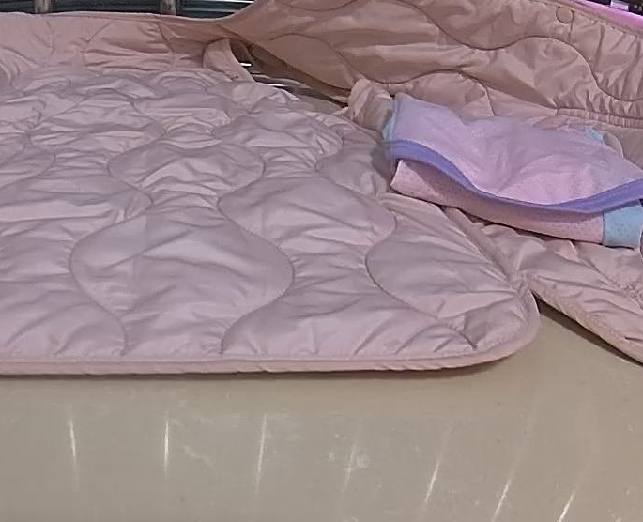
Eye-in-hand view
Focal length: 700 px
Q: Checking: how far is the pink quilted jacket located at column 16, row 215 from my camera right now? (in metres)
A: 0.307 metres
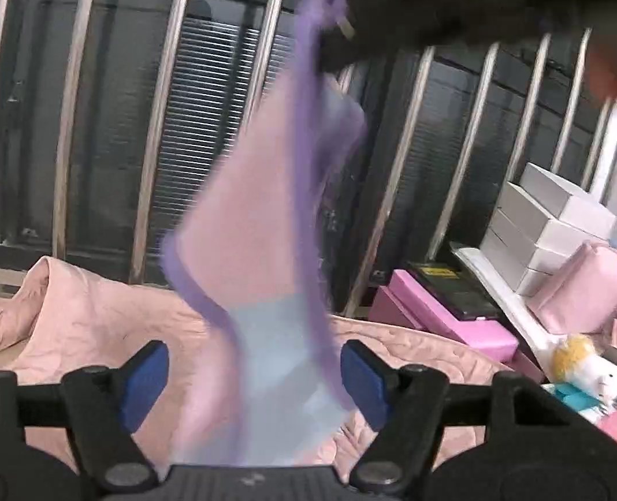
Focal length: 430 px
Q: Checking: how far is point column 358, row 197 from my camera right now? (in metres)
A: 0.802 metres
